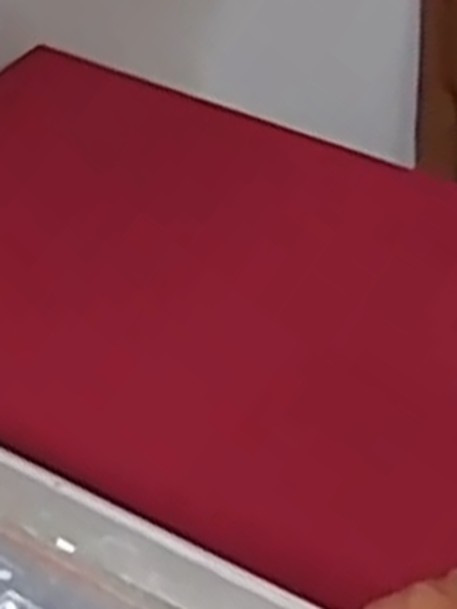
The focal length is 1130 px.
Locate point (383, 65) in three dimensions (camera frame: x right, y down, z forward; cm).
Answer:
(21.0, -32.6, 153.4)

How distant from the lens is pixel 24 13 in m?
1.550

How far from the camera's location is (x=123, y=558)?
0.655m

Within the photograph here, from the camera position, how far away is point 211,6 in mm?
1579

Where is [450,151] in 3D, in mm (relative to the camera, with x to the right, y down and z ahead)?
(295, -206, 1531)

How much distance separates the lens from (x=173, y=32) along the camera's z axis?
1.614 metres

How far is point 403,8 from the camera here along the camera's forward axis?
1465 millimetres

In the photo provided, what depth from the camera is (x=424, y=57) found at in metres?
1.499

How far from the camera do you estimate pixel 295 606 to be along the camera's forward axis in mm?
622

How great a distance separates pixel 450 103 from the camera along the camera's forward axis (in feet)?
4.885

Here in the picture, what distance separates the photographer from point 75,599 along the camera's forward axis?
26.31 inches
